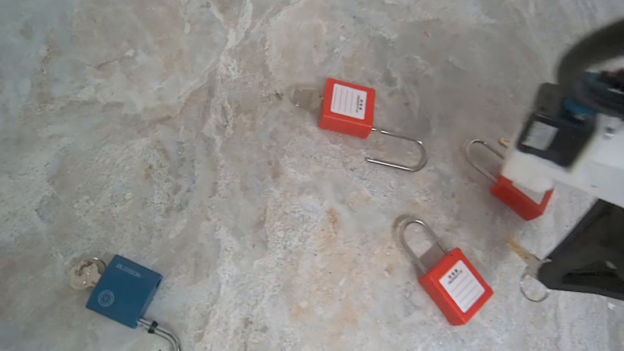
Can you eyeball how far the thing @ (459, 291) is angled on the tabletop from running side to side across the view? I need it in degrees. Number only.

50

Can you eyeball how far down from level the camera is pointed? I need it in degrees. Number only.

65

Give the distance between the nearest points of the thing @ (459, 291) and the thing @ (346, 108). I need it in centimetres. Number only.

4.5

